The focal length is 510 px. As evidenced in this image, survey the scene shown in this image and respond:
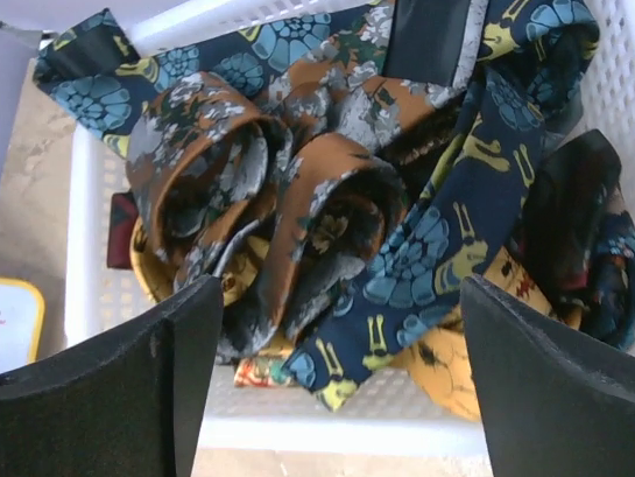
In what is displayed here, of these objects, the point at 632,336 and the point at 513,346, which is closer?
the point at 513,346

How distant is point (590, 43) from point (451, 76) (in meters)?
0.072

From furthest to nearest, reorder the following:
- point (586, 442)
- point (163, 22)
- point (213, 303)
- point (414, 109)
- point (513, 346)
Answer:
point (163, 22) > point (414, 109) > point (213, 303) > point (513, 346) > point (586, 442)

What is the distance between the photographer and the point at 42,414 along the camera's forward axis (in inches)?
2.54

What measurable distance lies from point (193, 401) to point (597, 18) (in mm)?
245

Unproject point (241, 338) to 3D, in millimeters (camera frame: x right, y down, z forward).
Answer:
(-41, 55, 279)

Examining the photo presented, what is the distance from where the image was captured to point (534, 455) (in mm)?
91

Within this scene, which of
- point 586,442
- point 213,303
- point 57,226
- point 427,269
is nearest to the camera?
point 586,442

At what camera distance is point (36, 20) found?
0.555m

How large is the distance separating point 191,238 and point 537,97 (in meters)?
0.215

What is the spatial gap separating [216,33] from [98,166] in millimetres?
120

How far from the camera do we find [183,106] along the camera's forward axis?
270 millimetres

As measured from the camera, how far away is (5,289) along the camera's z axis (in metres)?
0.463

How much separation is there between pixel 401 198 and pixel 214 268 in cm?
10.3

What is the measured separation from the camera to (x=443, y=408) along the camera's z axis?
0.230m

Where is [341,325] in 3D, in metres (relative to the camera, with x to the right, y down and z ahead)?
(0.011, 0.037, 0.218)

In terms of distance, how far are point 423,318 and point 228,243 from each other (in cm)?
11.5

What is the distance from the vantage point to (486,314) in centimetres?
12.2

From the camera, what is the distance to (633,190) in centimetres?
21.1

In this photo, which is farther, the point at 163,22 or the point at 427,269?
the point at 163,22

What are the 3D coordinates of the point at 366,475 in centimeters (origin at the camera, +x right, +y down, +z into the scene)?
(3.3, 15.6, 33.2)

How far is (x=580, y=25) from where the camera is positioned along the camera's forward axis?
0.758 feet

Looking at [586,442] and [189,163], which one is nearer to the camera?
[586,442]
